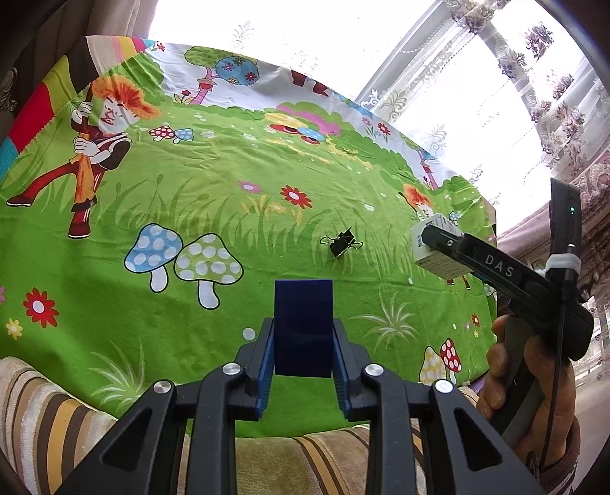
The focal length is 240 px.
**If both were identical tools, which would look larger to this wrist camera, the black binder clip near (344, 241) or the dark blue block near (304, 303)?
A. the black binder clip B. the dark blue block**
B

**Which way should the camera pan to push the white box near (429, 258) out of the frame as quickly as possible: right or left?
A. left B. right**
A

